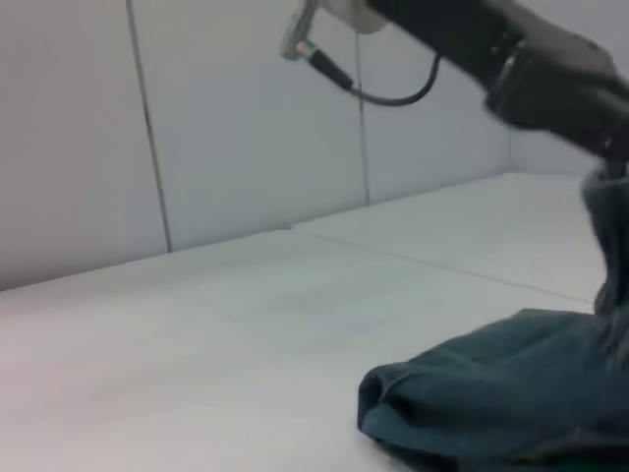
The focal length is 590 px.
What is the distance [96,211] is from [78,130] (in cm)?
11.6

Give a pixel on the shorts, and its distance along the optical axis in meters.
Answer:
(491,403), 0.348 meters

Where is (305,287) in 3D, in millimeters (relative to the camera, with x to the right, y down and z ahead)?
(-18, 57, 678)

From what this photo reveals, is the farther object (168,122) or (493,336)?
(168,122)

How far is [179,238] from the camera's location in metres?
0.924

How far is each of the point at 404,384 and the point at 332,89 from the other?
74.7cm

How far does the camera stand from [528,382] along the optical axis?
369 mm

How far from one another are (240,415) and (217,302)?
0.256 metres

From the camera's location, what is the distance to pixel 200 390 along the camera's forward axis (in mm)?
452

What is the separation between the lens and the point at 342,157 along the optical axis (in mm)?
1060

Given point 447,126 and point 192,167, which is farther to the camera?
point 447,126

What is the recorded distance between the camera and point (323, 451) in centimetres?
35.9

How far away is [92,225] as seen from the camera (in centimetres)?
85.4

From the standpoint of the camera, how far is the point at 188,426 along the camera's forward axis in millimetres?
405

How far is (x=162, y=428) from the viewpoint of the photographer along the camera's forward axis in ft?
1.329

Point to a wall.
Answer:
(197, 128)

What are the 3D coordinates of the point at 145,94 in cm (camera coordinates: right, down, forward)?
(-25.1, -20.6, 86.1)

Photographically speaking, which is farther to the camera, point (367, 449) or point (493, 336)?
point (493, 336)

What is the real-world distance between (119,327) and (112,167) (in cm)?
32.6
